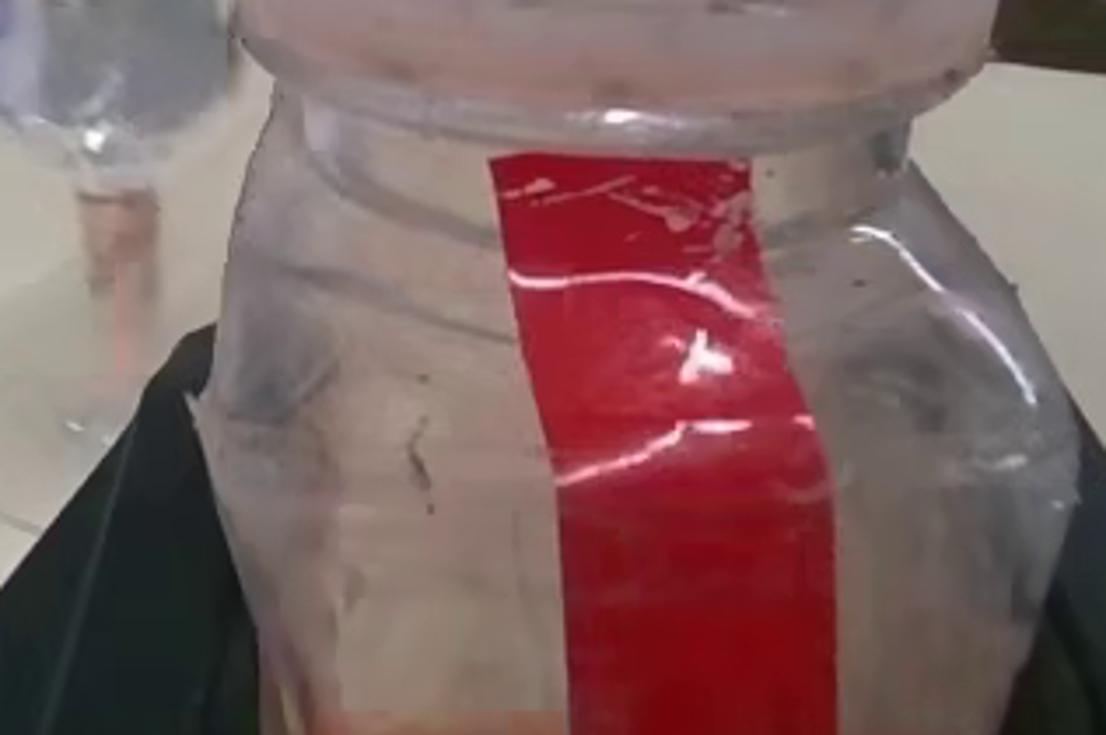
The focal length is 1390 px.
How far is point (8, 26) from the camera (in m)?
0.264
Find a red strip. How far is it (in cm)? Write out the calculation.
Pixel: (680, 432)
Edges: (566, 608), (834, 579)
Span in pixels = sqrt((834 - 566)^2 + (608 - 579)^2) = 270 px
Real span: about 1.2 cm
Distance from the camera = focal length * real span / span in pixels = 1390 * 1.2 / 270 = 6.2 cm
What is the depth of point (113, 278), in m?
0.308
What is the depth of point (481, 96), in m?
0.063
